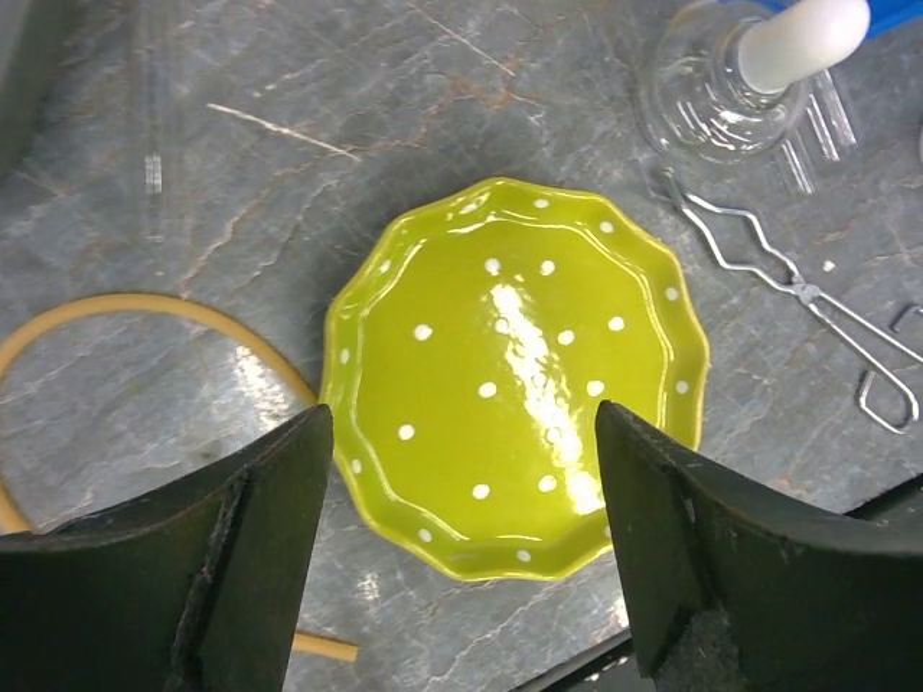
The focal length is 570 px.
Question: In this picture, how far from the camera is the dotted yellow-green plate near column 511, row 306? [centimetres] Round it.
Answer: 28

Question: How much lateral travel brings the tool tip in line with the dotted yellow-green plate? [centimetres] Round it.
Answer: right by 2

